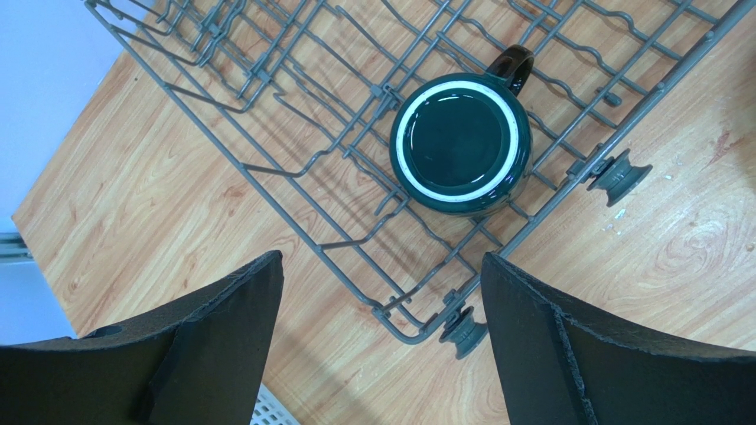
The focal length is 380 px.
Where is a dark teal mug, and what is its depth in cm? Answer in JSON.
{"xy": [460, 130], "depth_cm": 21.9}
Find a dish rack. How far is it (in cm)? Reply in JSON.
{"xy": [232, 45], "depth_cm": 38.7}
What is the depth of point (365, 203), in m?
0.338
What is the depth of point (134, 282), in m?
0.433
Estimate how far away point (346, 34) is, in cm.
34.7
